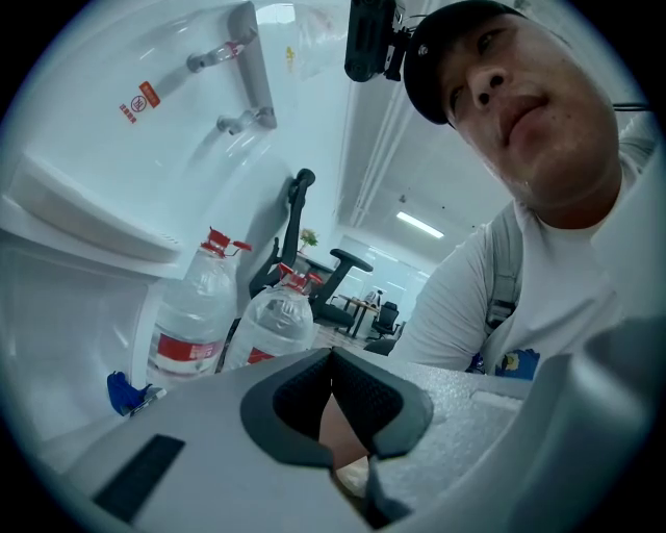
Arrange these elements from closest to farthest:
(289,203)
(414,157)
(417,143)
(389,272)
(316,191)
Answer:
(289,203), (316,191), (417,143), (414,157), (389,272)

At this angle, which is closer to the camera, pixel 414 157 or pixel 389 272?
pixel 414 157

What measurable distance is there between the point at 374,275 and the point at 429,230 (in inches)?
71.67

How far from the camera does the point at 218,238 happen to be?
368mm

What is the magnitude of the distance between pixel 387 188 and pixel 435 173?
3.864ft

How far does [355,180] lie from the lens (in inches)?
118.10

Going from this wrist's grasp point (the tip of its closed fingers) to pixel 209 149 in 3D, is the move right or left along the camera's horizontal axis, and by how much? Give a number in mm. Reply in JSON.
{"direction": "left", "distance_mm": 195}

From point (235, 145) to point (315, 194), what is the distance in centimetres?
147.3

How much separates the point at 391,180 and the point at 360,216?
114.1 centimetres

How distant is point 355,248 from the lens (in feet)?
14.26

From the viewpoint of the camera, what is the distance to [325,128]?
1.03m

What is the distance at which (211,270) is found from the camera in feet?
1.09

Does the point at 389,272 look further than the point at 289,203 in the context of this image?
Yes

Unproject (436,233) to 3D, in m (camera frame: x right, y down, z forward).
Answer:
(2.547, -0.788, 3.390)

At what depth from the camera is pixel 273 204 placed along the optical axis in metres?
0.89

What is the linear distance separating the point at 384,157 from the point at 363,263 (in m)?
2.19

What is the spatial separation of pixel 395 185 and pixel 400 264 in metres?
2.17

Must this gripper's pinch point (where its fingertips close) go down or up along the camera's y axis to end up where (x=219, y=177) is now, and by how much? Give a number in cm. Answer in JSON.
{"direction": "up", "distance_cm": 20.2}

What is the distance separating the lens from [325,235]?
303.2cm

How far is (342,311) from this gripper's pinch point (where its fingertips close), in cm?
71.2

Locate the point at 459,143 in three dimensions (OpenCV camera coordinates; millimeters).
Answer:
(2220, -2146, 1864)

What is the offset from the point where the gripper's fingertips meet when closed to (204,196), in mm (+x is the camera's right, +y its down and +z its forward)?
(-213, -166, 90)

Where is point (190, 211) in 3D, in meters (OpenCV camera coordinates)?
(-0.219, -0.084, 0.189)

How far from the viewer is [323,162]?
53.53 inches

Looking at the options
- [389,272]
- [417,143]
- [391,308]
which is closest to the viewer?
[417,143]

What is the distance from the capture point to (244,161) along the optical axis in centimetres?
23.6

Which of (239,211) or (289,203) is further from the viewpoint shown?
(289,203)
